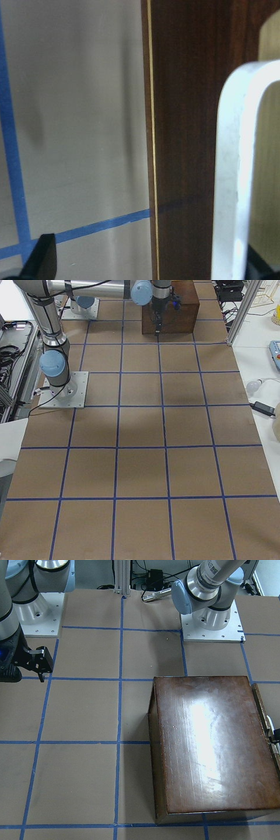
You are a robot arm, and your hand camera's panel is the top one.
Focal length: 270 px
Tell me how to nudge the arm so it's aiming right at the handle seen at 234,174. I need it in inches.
Correction is 1.8 inches to the right and 1.7 inches up.

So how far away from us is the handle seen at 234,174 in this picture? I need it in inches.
The depth is 5.2 inches.

